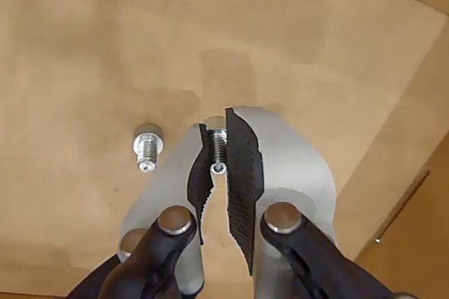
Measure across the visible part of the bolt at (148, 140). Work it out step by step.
Actual size ≈ 1.9 cm
Edges: (148, 123), (148, 172)
Size in pixels = 172 - 123 = 49 px
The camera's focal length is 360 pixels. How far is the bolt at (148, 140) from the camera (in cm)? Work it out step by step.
Depth = focal length · actual size / size in pixels = 360 · 1.9 / 49 = 14.0 cm
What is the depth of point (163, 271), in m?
0.079
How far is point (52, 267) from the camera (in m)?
0.180
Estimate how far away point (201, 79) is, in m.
0.143
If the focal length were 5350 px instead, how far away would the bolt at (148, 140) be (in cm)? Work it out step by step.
Depth = focal length · actual size / size in pixels = 5350 · 1.9 / 49 = 207.4 cm
